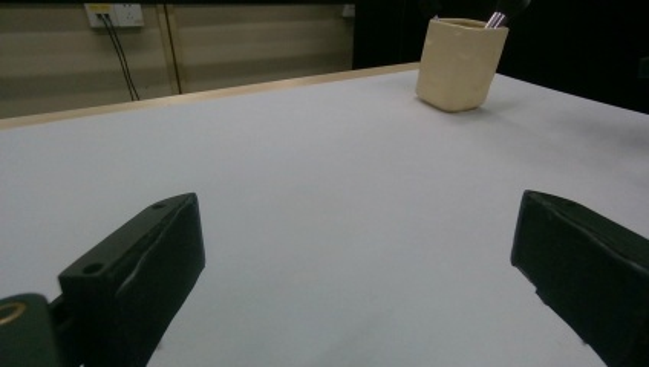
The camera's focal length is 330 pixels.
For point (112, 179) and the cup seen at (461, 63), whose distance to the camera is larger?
It would be the cup seen at (461, 63).
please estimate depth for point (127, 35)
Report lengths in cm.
Around 121.7 cm.
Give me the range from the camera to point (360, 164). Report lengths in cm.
Close to 32.4 cm.
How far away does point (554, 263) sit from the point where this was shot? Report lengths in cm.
Roughly 7.7 cm.
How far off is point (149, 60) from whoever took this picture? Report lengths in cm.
130.0 cm.
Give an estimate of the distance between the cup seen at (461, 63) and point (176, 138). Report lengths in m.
Straight line: 0.349 m.
